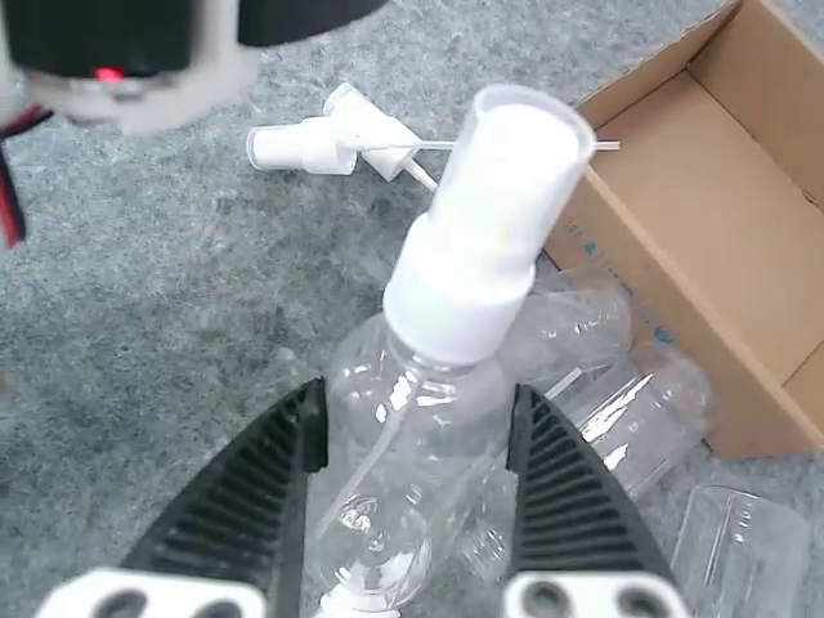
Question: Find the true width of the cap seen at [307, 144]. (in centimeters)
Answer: 1.9 centimeters.

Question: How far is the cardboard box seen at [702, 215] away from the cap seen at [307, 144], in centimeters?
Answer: 19.6 centimeters.

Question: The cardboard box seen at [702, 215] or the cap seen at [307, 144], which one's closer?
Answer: The cap.

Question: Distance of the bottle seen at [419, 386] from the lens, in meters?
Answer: 0.120 meters.

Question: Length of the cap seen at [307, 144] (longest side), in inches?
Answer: 1.7 inches.

